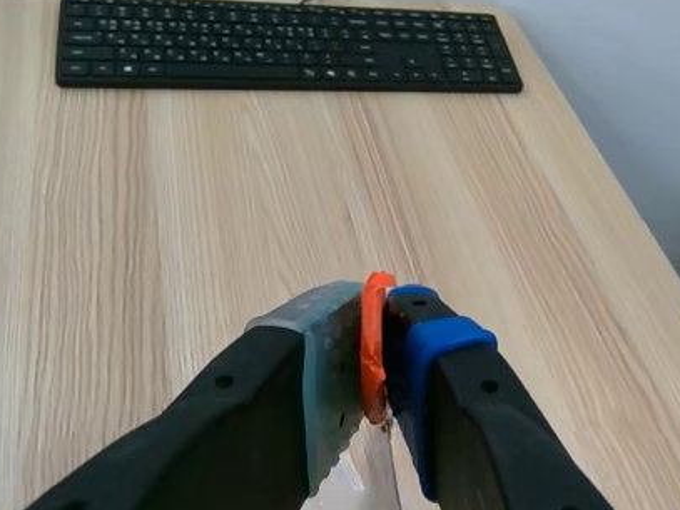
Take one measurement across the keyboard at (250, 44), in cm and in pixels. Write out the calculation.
True span ≈ 40.8 cm
Opposite edges: (59, 39), (508, 51)
Span in pixels = √((508 - 59)² + (51 - 39)²) = 449 px
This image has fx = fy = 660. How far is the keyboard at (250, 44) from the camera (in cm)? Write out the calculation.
Depth = focal length × true span / span in pixels = 660 × 40.8 / 449 = 60.0 cm
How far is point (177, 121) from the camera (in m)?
0.531
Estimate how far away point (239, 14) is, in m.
0.606
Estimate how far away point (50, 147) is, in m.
0.487
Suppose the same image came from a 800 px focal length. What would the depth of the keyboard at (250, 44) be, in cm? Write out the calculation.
Depth = focal length × true span / span in pixels = 800 × 40.8 / 449 = 72.7 cm
